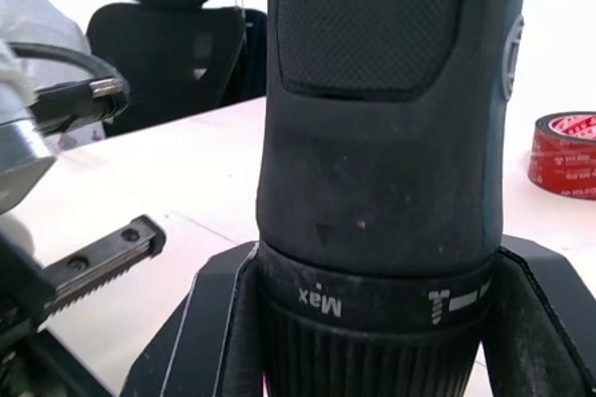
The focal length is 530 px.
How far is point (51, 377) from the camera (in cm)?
12.4
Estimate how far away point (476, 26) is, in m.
0.064
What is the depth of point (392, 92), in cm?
6.6
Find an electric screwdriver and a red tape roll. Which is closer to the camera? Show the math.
Electric screwdriver: pixel (394, 15), depth ~ 6.4 cm
Red tape roll: pixel (591, 155), depth ~ 43.4 cm
Compare the depths: 6.4 < 43.4
Answer: electric screwdriver
